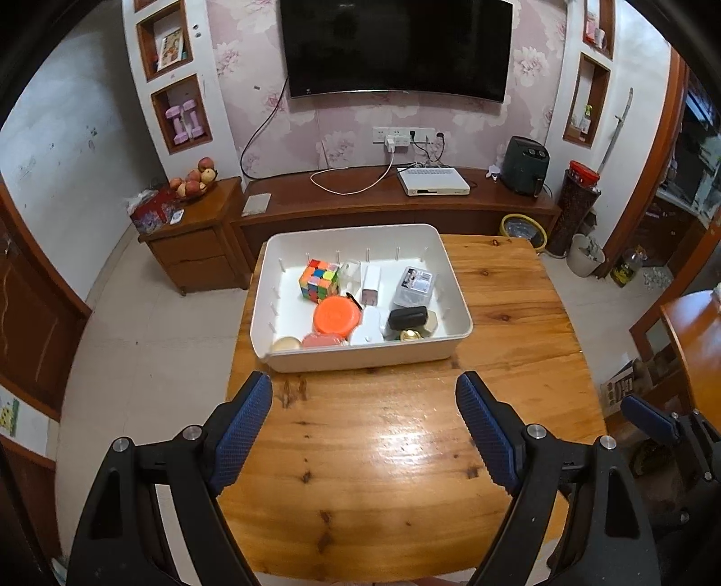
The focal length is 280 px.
Compared with the spot at (537, 271), the spot at (284, 98) is farther from the lens by 0.51 m.
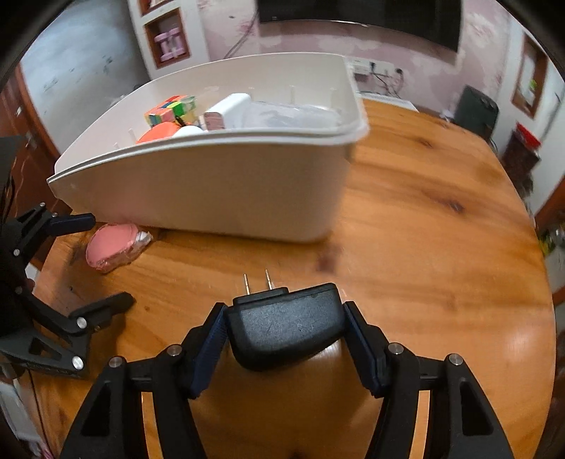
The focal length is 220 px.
Compared with the spot at (465, 261), the spot at (406, 135) is farther from the lens by 0.09 m.
